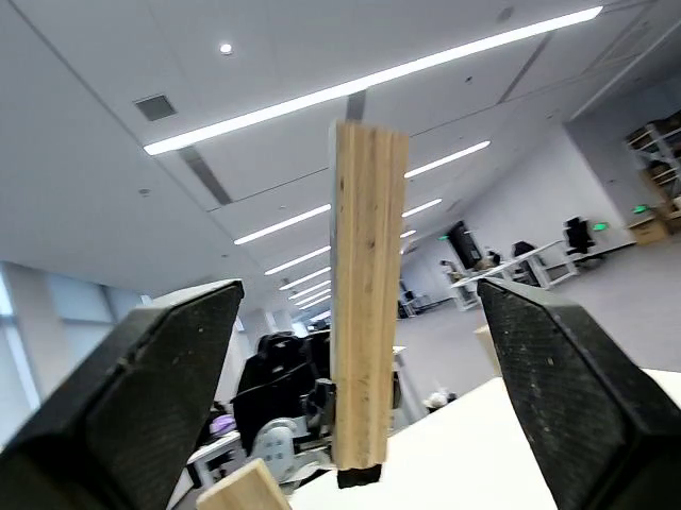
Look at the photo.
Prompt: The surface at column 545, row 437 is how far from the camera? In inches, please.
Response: 2.7

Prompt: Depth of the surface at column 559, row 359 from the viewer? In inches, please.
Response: 2.5

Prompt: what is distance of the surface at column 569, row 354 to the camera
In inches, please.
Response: 2.4

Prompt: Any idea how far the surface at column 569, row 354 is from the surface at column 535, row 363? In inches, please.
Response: 0.5

